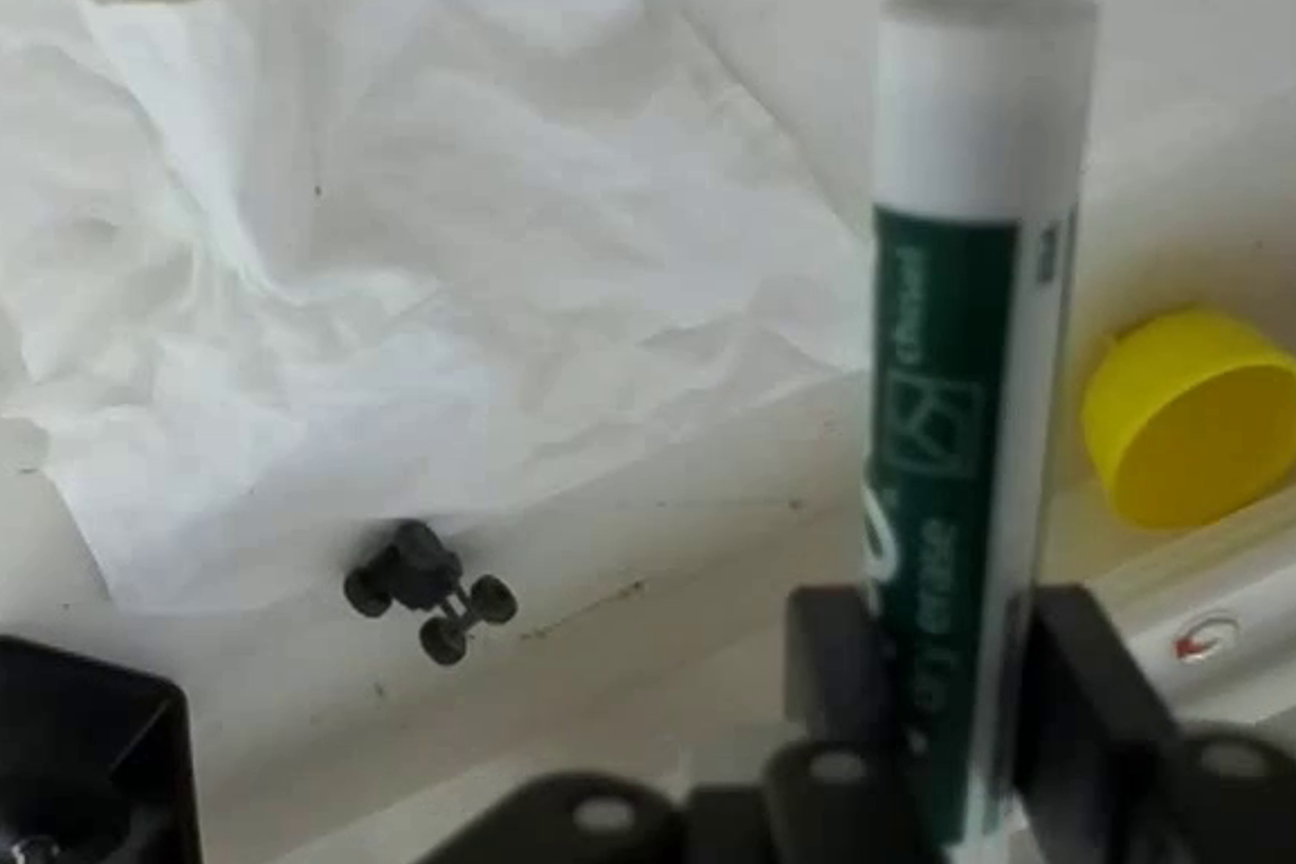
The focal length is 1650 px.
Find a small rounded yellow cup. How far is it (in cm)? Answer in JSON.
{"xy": [1205, 420], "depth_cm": 43.6}
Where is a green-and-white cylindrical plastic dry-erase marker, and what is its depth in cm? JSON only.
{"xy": [980, 245], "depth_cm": 13.6}
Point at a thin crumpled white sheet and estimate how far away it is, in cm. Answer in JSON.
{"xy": [445, 171], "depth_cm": 33.9}
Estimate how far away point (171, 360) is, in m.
0.357
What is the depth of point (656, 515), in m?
0.441
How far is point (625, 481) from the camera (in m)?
0.429
